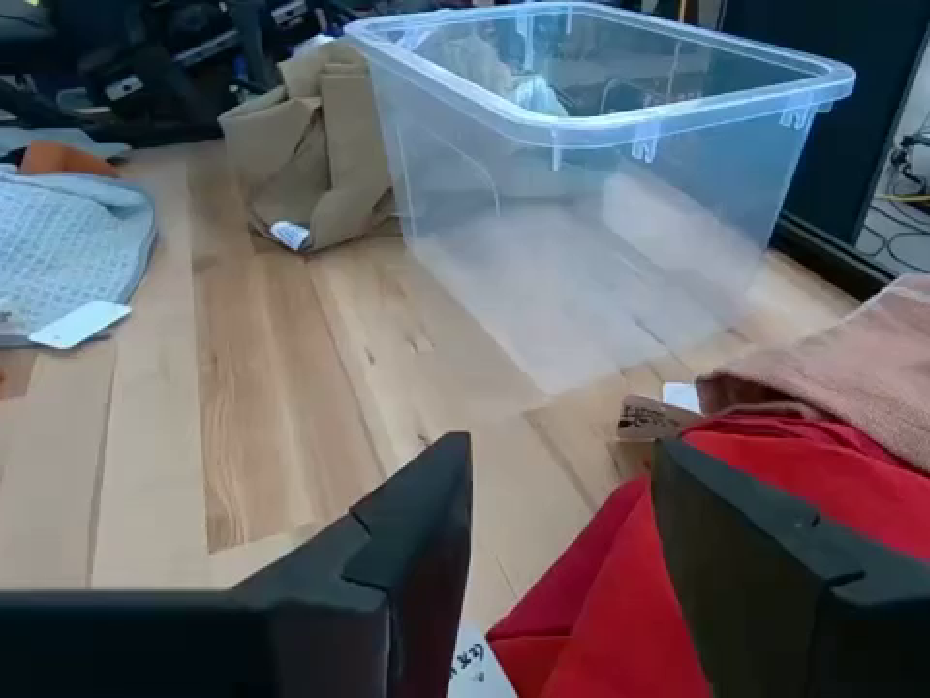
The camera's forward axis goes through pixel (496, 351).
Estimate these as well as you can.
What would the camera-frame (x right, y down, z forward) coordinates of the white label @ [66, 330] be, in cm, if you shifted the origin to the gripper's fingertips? (-27.3, -3.1, 26.8)
